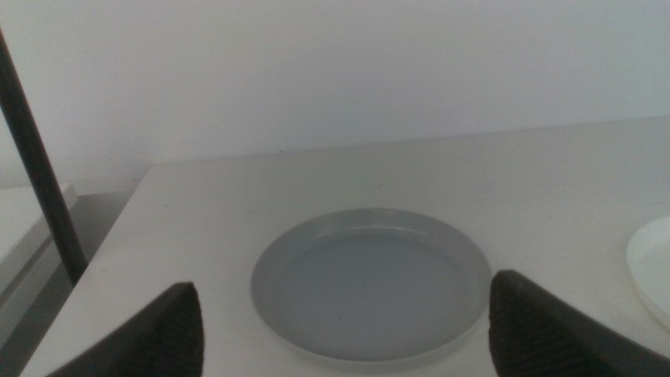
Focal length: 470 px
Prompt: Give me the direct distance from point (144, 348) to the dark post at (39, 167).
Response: 38.1 centimetres.

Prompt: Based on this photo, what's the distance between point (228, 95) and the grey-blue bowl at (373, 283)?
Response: 33.7 centimetres.

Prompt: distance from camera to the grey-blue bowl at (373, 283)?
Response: 38.5 centimetres.

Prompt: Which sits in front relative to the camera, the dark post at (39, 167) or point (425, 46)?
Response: The dark post at (39, 167).

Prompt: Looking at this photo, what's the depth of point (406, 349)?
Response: 32.1 centimetres.

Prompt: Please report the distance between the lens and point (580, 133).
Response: 63.6 centimetres.

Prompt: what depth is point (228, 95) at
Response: 60.2 centimetres.

